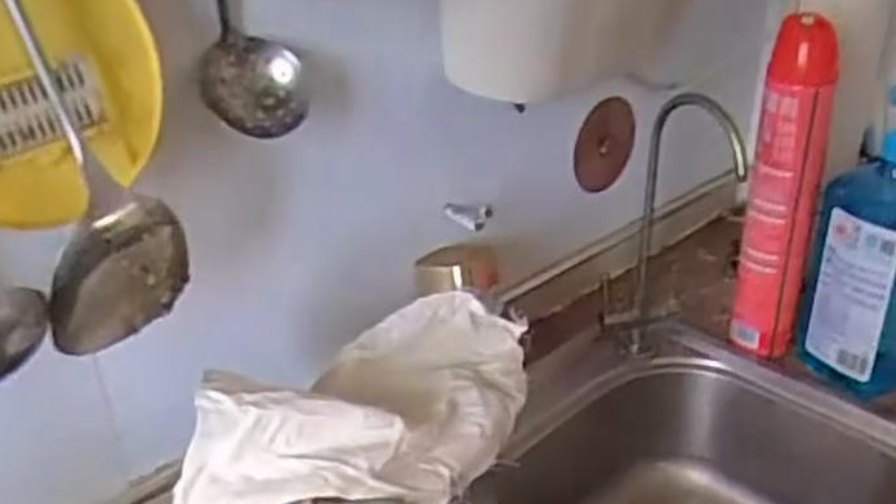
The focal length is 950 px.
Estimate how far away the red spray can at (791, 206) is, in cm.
89.9
